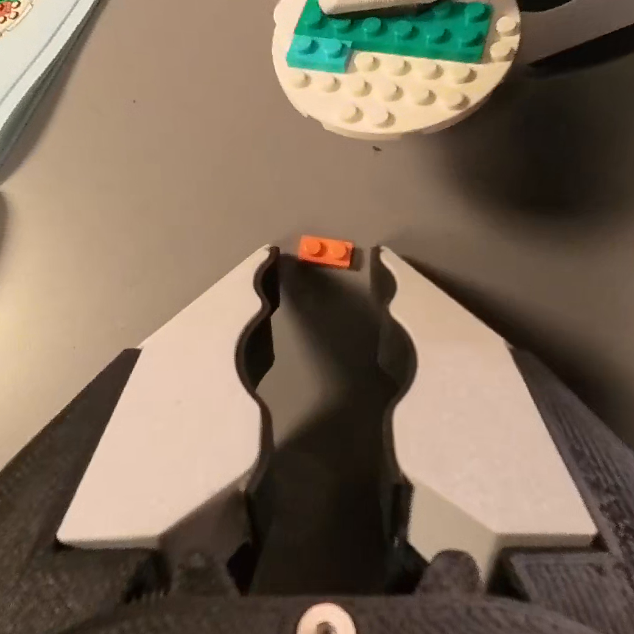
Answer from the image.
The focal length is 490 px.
Measured from the camera, the spot at (326,66) is 0.12 m away.
The spot at (151,105) and the spot at (146,276) are 0.06 m apart.
The spot at (151,105) lies at roughly 0.17 m from the camera.
